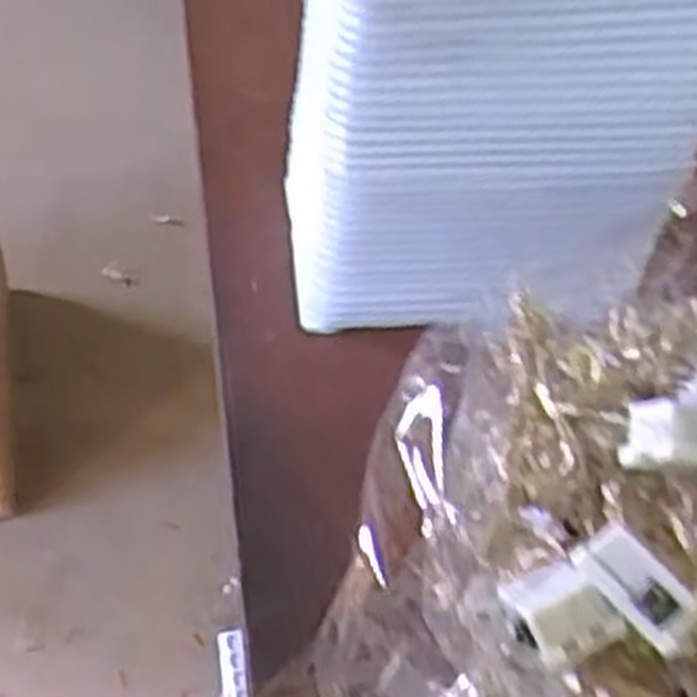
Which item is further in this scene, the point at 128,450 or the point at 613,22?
the point at 128,450

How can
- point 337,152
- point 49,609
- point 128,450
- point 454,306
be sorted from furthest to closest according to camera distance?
point 128,450
point 49,609
point 454,306
point 337,152

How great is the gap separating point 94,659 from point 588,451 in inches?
37.44

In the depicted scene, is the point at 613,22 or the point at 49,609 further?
the point at 49,609

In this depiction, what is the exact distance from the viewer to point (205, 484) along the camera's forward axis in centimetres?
123.4

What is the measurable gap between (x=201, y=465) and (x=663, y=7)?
968 mm

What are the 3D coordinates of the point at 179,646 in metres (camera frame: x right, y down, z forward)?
(-0.171, 0.299, 1.134)

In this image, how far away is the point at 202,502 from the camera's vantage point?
3.997 feet

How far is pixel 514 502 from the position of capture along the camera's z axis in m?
0.302

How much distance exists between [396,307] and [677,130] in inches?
4.72

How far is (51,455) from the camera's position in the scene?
1.315m

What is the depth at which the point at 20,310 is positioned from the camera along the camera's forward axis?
1.402m

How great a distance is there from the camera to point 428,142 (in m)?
0.385

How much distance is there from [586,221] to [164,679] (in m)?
0.833

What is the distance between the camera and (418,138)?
383mm

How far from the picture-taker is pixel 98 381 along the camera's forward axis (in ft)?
4.404

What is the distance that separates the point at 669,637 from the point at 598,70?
0.200 meters

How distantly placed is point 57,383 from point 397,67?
1.069 metres

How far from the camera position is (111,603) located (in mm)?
1158

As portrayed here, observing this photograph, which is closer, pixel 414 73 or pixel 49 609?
pixel 414 73

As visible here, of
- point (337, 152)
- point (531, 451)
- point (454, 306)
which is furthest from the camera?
point (454, 306)

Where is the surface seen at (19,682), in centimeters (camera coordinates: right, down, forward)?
(-32.4, 32.8, 109.5)

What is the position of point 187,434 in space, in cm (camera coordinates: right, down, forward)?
(-18.6, 9.9, 128.7)
